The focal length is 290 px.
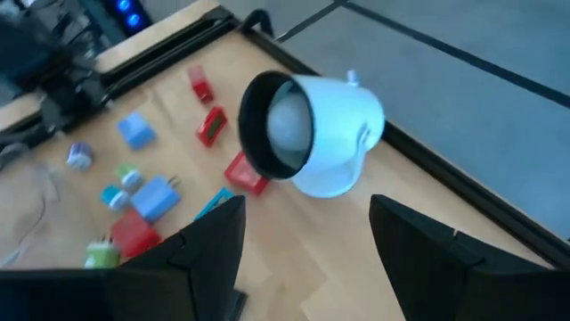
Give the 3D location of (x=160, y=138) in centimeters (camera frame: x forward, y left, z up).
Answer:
(51.5, 21.9, 3.7)

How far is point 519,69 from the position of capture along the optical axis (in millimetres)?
1516

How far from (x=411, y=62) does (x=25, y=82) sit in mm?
1726

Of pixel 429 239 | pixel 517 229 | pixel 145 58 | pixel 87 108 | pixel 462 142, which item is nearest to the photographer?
pixel 429 239

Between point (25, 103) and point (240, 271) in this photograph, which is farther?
point (25, 103)

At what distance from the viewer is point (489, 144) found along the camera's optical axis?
1321 mm

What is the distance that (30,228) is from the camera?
0.457 m

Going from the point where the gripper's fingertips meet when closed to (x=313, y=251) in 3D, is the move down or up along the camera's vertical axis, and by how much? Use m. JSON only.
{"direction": "down", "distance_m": 0.097}

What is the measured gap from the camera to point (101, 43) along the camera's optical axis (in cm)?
208.3

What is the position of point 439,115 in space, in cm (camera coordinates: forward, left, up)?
(144.6, -78.4, 22.1)

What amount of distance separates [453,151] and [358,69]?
28.12 inches

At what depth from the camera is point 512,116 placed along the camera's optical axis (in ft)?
4.520

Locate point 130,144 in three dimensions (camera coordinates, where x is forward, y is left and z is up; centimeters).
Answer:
(49.4, 26.3, 2.5)

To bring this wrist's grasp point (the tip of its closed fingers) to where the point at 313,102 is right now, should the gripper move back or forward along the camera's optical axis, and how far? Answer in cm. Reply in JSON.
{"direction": "forward", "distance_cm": 14.6}

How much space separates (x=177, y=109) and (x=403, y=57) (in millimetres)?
1554

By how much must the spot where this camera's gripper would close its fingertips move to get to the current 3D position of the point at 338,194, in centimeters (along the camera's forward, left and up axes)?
(28.6, -6.5, -3.0)

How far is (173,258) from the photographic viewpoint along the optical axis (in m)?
0.061

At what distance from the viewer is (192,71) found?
0.527 metres

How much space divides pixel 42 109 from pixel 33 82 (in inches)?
4.10

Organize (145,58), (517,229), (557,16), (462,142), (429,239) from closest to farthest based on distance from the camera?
(429,239), (517,229), (145,58), (462,142), (557,16)

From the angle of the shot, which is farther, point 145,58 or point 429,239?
point 145,58

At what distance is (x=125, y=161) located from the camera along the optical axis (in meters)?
0.499

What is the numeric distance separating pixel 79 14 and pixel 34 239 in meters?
2.273

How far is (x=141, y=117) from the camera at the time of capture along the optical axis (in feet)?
1.819

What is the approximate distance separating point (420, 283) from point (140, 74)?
657 millimetres

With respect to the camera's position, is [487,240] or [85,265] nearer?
[487,240]

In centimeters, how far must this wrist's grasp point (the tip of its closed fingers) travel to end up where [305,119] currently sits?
19.1
